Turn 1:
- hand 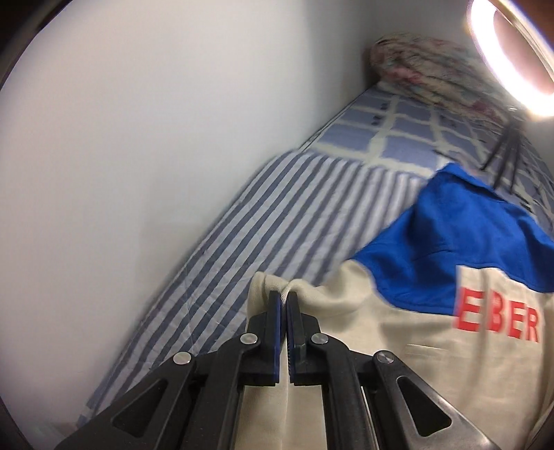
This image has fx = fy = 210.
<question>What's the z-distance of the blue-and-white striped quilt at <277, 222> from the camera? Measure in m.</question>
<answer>0.311 meters</answer>
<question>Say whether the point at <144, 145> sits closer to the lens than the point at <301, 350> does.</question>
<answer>no</answer>
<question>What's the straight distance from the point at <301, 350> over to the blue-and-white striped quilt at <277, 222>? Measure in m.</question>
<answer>0.248 meters</answer>
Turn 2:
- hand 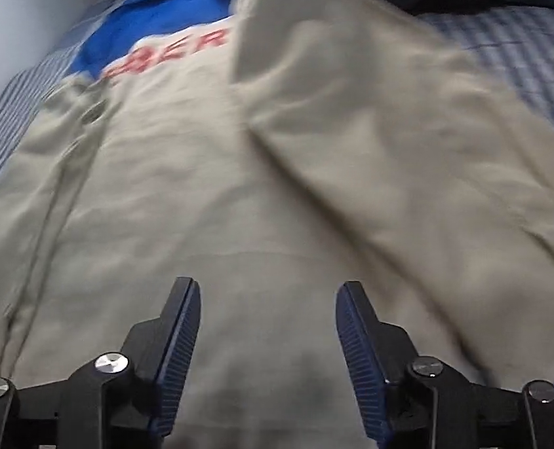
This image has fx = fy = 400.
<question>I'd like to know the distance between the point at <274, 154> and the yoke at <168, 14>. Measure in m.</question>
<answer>0.422 meters</answer>
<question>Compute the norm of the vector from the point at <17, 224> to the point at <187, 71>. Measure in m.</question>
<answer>0.265 meters</answer>
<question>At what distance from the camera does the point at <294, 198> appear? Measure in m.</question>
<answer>0.310 meters</answer>
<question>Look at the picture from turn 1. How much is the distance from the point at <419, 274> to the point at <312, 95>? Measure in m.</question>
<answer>0.496 meters</answer>
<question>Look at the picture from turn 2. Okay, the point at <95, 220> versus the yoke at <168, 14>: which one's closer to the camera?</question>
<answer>the point at <95, 220></answer>
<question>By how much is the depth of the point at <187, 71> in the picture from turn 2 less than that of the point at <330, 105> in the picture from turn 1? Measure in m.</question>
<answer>0.103 meters</answer>
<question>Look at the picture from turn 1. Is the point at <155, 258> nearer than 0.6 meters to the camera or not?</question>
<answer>yes</answer>
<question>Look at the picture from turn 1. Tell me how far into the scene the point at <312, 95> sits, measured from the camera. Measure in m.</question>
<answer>0.458 meters</answer>
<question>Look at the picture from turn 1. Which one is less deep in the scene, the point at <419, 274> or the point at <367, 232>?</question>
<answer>the point at <419, 274></answer>
